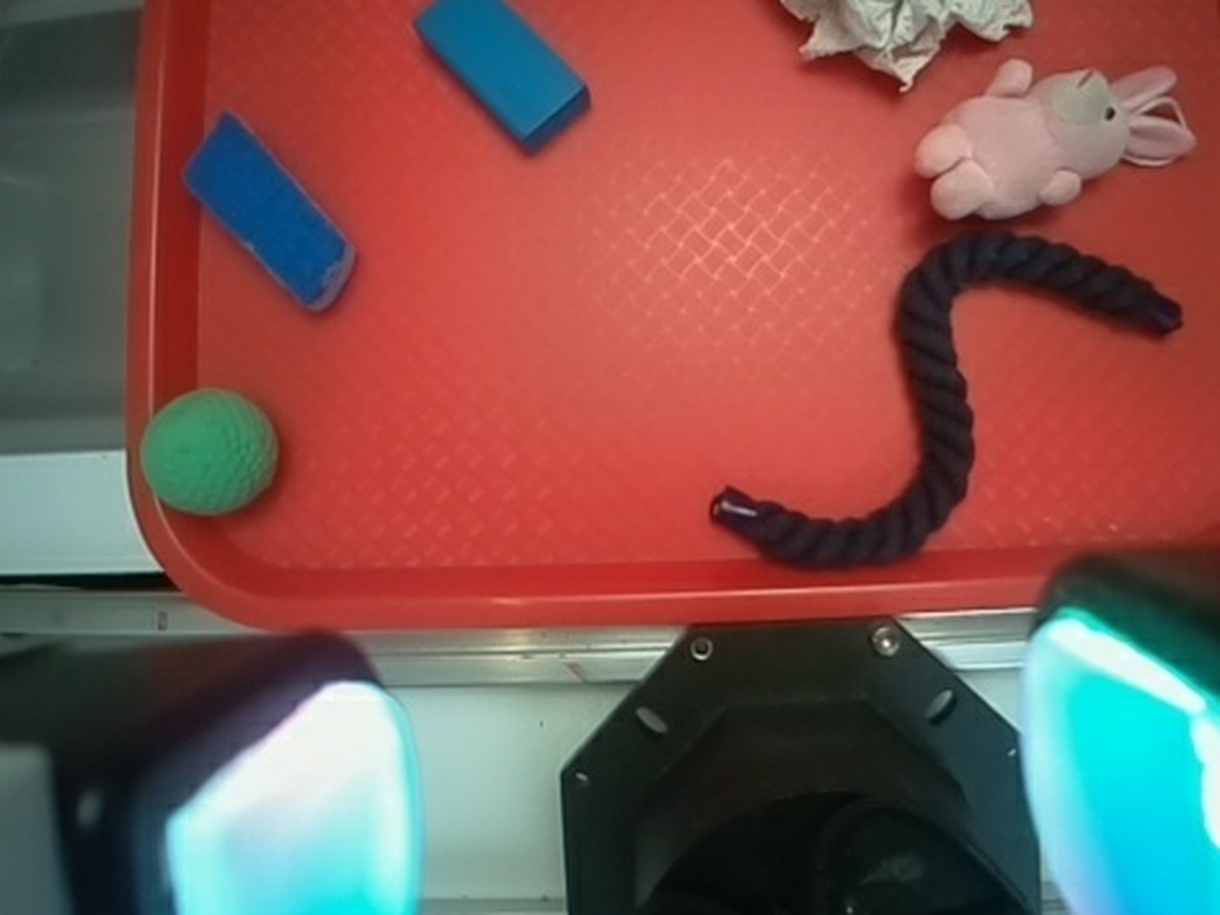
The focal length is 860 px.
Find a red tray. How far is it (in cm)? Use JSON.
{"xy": [719, 582], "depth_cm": 28.0}
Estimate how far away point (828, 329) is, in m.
0.295
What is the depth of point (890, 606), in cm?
27.9
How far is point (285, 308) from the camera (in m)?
0.292
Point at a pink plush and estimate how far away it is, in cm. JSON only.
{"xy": [1048, 146], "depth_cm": 27.0}
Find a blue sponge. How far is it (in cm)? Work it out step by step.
Position in the image: (272, 210)
Edge pixels: (242, 244), (301, 185)
Size in pixels = √((301 − 242)² + (244 − 185)²) = 83 px
Actual size ≈ 2.7 cm
Distance from the camera = focal length × actual size / size in pixels = 860 × 2.7 / 83 = 28.0 cm
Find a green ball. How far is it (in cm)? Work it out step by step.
Position in the image: (213, 453)
Edge pixels: (140, 452), (277, 452)
Size in pixels = 277 − 140 = 137 px
Actual size ≈ 4.2 cm
Distance from the camera = focal length × actual size / size in pixels = 860 × 4.2 / 137 = 26.4 cm
